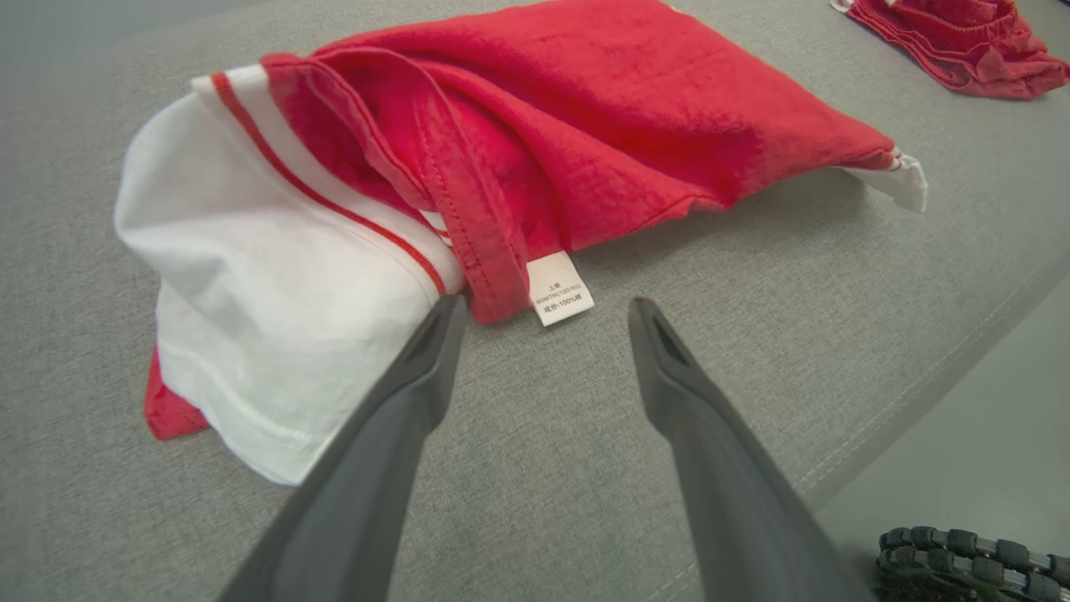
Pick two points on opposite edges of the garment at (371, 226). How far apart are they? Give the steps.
Real span ≈ 25.4 cm
Edge pixels: (157, 320), (755, 58)
Span in the image = √((755 − 157)² + (320 − 58)²) = 653 px
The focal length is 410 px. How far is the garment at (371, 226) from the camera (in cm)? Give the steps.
Depth = focal length × real span / span in the image = 410 × 25.4 / 653 = 15.9 cm
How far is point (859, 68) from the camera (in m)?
0.312
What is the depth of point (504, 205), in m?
0.157
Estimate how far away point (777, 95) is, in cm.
16.6
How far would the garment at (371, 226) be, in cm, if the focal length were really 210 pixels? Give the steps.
Depth = focal length × real span / span in the image = 210 × 25.4 / 653 = 8.2 cm
